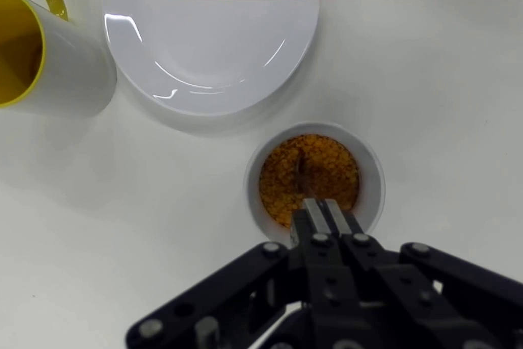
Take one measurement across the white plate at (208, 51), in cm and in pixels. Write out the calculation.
Physical size ≈ 17.0 cm
Opposite edges: (114, 56), (303, 56)
Size in the image = 303 - 114 = 189 px
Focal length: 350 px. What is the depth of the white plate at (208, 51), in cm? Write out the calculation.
Depth = focal length × physical size / size in the image = 350 × 17.0 / 189 = 31.5 cm
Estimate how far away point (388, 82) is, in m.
0.30
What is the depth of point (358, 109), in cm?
30.4
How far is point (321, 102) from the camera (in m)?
0.30
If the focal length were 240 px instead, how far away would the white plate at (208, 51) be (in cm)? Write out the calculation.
Depth = focal length × physical size / size in the image = 240 × 17.0 / 189 = 21.6 cm
